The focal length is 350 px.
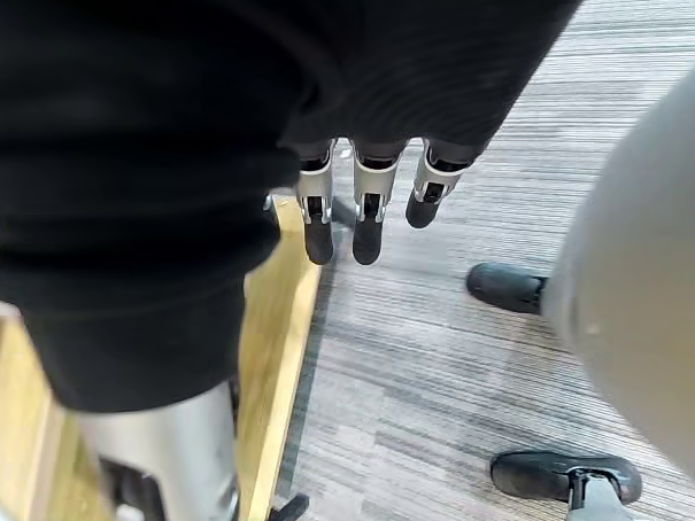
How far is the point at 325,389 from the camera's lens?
62.0cm

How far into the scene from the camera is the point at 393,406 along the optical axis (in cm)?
56.7

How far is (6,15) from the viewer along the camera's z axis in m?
0.034

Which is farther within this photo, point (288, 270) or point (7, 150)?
point (288, 270)

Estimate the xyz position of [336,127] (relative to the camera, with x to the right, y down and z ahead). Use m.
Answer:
(-0.002, -0.028, 0.075)

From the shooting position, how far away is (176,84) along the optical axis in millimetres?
41

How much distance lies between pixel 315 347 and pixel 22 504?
1.447 feet

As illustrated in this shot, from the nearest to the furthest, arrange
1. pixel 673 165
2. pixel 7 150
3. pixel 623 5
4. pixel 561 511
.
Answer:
pixel 7 150 < pixel 673 165 < pixel 561 511 < pixel 623 5

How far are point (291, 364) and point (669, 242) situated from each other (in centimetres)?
50.3

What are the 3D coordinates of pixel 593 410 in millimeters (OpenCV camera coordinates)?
(333, 204, 462)

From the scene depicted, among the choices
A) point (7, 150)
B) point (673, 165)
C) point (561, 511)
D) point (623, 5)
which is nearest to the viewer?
point (7, 150)

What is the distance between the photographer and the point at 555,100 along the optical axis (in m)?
0.539

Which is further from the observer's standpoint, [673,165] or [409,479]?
[409,479]

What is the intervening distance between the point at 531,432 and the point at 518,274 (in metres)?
0.226

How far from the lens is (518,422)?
1.621 feet

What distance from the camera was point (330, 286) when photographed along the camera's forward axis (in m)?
0.648

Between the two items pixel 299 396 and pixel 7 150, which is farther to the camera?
pixel 299 396

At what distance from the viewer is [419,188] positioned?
14.6 centimetres

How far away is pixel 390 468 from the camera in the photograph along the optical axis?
0.553 meters

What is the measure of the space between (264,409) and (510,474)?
371mm

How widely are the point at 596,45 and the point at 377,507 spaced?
79.6cm

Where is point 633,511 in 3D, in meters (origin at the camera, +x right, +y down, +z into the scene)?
(0.369, 0.324, 0.427)

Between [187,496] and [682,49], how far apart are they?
732 millimetres
